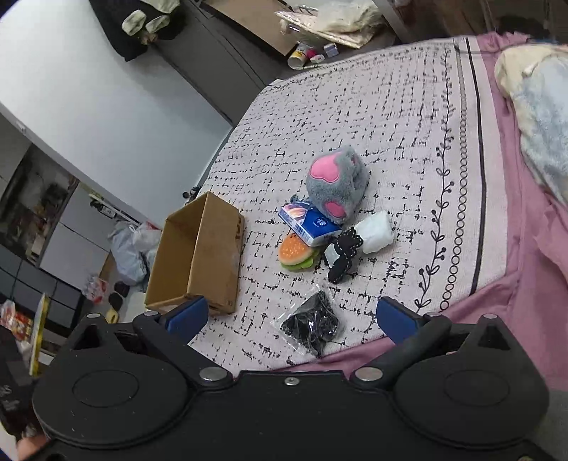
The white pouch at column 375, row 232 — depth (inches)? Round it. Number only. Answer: 11
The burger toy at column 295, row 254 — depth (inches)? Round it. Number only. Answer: 14
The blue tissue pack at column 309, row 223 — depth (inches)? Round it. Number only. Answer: 13
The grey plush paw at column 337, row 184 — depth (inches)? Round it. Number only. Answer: 13
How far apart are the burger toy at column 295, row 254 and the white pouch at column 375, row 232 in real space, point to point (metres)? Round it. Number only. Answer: 0.11
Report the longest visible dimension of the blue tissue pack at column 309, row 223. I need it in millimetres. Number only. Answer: 73
